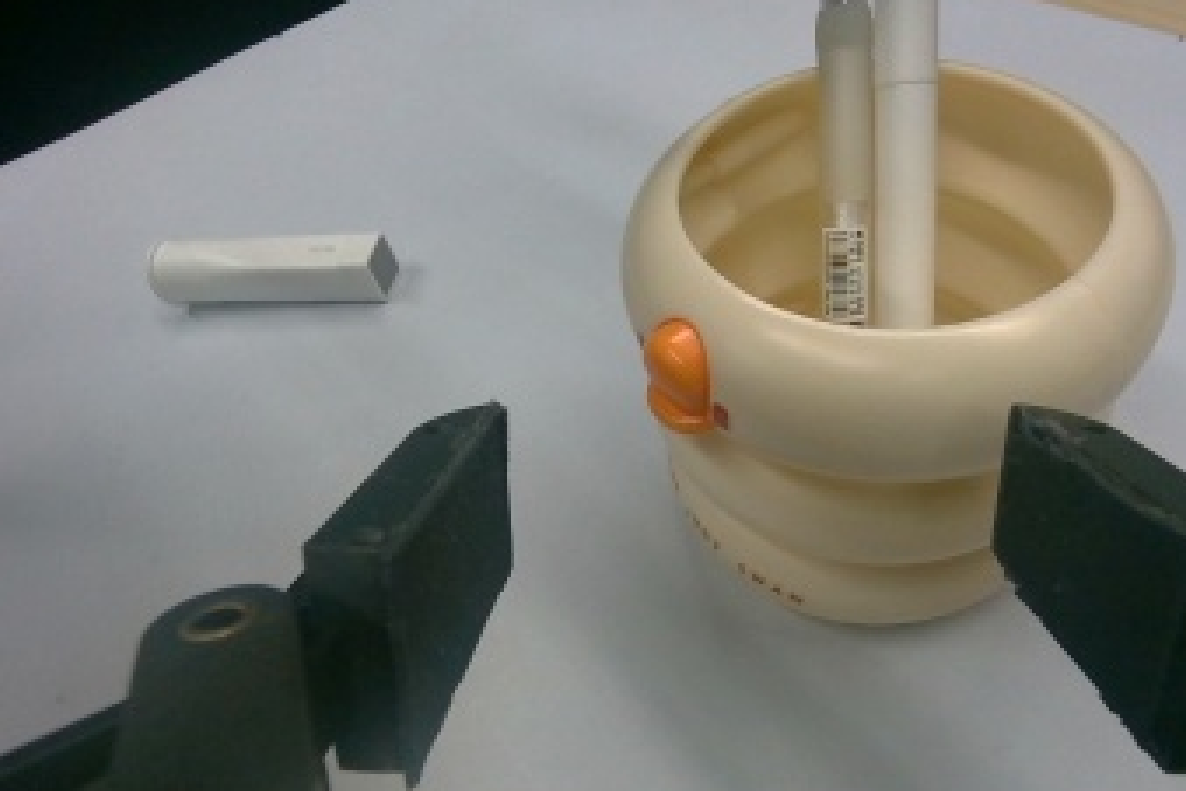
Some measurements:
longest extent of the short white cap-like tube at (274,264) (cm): 9.1
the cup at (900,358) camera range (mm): 115
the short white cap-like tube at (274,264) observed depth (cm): 27.7
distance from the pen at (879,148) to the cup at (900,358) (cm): 6.2
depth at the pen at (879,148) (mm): 157
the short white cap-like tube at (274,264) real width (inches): 0.9
